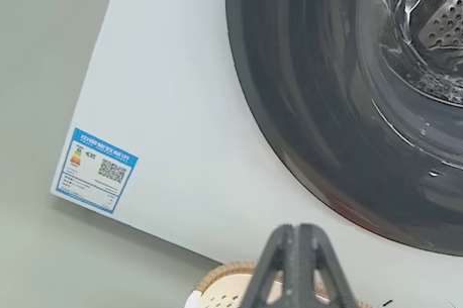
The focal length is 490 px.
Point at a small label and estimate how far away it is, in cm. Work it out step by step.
Pixel: (99, 165)
Opposite edges: (64, 158), (124, 186)
Size in the image = √((124 − 64)² + (186 − 158)²) = 66 px
True size ≈ 6.7 cm
Distance from the camera = focal length × true size / size in the image = 490 × 6.7 / 66 = 49.7 cm
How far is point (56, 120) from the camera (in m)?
0.666
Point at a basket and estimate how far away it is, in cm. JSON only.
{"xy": [215, 296], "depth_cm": 49.5}
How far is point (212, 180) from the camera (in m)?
0.517
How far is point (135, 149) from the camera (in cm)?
49.8
